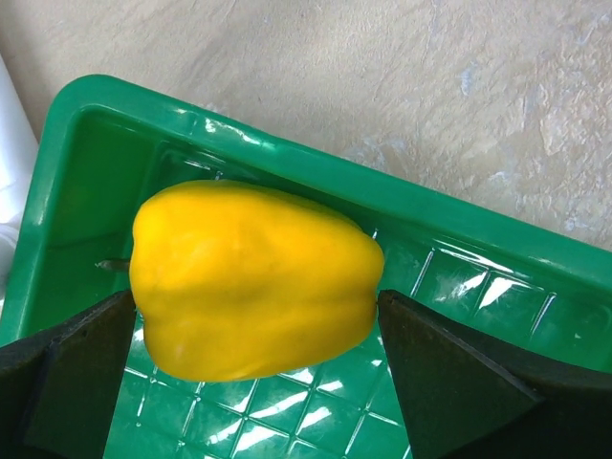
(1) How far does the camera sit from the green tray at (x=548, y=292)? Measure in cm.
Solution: 17.7cm
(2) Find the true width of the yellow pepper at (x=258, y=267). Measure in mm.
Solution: 82mm
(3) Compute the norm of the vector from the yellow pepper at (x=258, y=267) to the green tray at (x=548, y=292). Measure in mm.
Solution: 136mm
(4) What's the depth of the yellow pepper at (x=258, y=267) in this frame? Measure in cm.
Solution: 12.5cm
